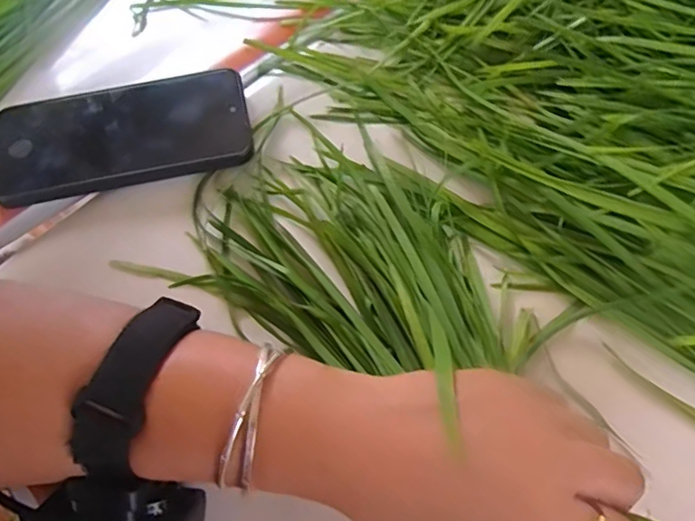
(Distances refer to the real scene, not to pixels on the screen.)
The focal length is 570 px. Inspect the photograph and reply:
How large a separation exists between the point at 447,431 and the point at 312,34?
320 millimetres

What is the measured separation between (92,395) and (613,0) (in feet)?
1.284

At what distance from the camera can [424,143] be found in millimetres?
378

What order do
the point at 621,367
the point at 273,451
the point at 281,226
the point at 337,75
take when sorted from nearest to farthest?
1. the point at 273,451
2. the point at 621,367
3. the point at 281,226
4. the point at 337,75

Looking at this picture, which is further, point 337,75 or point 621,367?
point 337,75

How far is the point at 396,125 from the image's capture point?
384 mm

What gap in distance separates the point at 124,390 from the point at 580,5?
0.373m

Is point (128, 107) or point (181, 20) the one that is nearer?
point (128, 107)

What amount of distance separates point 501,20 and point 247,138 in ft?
0.651

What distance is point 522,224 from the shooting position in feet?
1.115

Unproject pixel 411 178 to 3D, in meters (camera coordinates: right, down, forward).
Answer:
(0.039, -0.050, 0.352)

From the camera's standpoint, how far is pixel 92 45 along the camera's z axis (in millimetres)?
425

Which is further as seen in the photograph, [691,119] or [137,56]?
[137,56]

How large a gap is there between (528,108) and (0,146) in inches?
13.66

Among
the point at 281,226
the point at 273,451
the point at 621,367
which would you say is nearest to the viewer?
the point at 273,451

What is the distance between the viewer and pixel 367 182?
0.358 metres

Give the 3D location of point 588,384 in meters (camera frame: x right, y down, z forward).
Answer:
(0.124, 0.064, 0.303)

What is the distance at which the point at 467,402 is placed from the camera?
224 mm

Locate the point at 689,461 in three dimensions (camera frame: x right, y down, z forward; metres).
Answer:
(0.166, 0.098, 0.288)

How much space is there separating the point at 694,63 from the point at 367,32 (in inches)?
8.26

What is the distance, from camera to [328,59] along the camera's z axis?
1.360 ft

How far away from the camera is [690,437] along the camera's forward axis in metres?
0.291

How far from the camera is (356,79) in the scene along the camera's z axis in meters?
0.395
